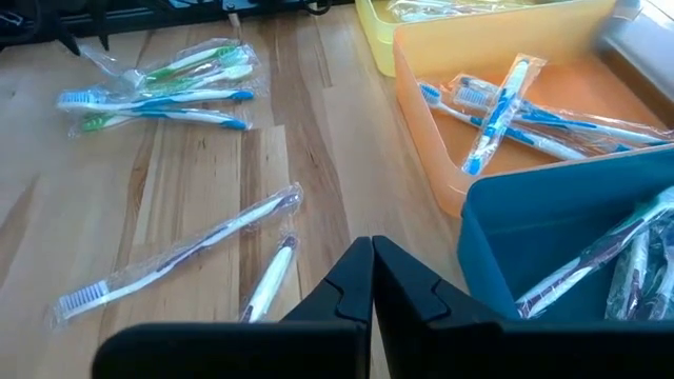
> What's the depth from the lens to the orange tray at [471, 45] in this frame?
347 mm or so.
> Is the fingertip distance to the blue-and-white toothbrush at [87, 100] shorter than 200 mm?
no
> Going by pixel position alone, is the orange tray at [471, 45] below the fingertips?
No.
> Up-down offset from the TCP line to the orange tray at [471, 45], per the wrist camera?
Around 71 mm up, I think.
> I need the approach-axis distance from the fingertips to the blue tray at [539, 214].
Roughly 138 mm ahead of the tips.
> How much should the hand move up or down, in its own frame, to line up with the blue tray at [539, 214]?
The gripper should go 52 mm down.
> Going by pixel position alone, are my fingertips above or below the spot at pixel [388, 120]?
The fingertips appear below the spot at pixel [388, 120] in the image.
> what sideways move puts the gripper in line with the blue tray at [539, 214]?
Roughly 138 mm to the right.
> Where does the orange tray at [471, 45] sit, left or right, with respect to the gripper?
I'm going with right.
